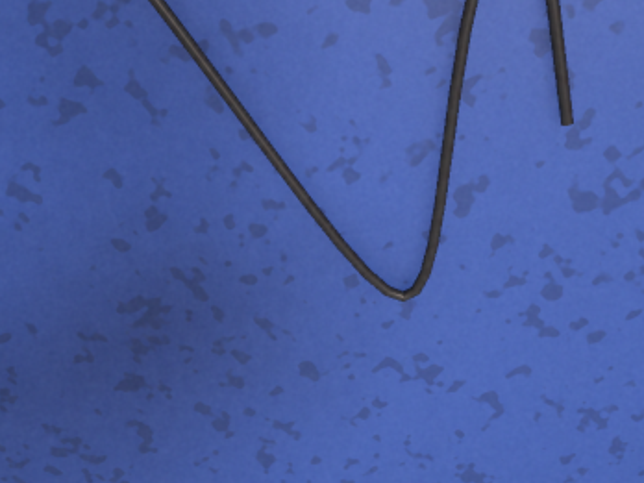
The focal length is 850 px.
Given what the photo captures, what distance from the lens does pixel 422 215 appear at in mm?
294

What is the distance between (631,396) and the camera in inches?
12.92

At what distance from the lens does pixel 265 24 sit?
266 mm

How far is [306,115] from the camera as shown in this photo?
10.97 inches

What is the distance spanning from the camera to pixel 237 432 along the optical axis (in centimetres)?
34.0

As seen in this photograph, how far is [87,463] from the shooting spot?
0.350 metres

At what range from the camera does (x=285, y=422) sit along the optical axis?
338 mm
